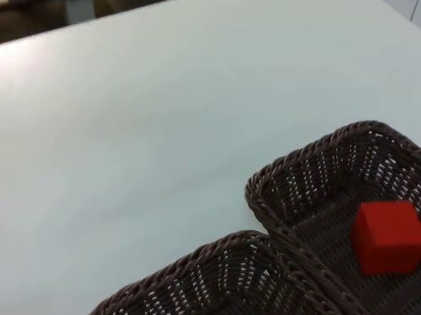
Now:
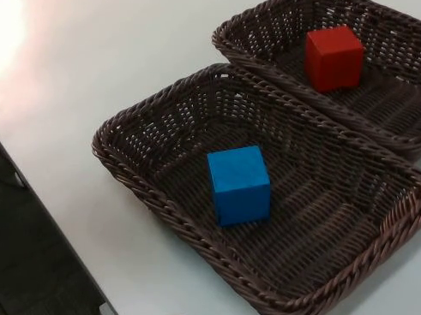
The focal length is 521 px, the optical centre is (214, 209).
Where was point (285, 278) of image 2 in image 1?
out of view
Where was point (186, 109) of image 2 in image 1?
[201, 283]
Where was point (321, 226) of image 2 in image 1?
out of view
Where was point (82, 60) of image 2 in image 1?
[91, 162]
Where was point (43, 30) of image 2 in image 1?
[52, 108]
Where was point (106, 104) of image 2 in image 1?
[109, 236]
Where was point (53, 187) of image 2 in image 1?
out of view
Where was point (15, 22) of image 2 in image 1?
[21, 90]
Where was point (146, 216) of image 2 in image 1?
out of view
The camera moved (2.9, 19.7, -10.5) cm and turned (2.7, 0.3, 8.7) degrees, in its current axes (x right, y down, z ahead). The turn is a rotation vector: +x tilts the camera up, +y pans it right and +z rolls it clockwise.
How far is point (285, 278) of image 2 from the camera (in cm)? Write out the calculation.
Match in image 1: out of view, so can't triangulate
Depth ≈ 44.4 cm
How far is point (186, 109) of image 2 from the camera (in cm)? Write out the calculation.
Match in image 1: (201, 283)
Lens distortion: small
Corrected for the turn = (201, 283) rotated by (-2.7, -0.3, -8.7) degrees = (211, 309)
Disparity in y = 309 - 109 = 200 px
Pixels from centre = 309 - 209 = 100 px
Depth = (focal length · move down - pixels from centre · move ahead) / disparity = (521 · 19.7 - 100 · (-10.5)) / 200 = (10263.7 - (-1050)) / 200 = 11313.7 / 200 = 56.6 cm
